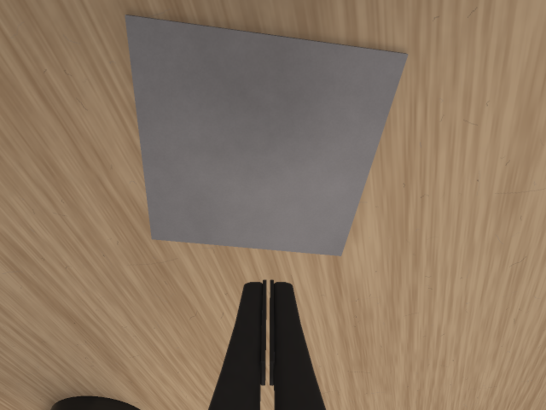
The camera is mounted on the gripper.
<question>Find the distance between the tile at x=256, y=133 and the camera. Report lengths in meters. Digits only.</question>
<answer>0.139</answer>
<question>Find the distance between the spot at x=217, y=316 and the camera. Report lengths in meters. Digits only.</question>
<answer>0.214</answer>
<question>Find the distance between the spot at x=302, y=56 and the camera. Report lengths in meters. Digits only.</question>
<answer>0.122</answer>
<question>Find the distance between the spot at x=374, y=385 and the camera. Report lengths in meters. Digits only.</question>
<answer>0.268</answer>
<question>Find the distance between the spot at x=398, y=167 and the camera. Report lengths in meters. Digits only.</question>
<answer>0.152</answer>
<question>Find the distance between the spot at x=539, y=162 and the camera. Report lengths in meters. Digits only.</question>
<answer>0.150</answer>
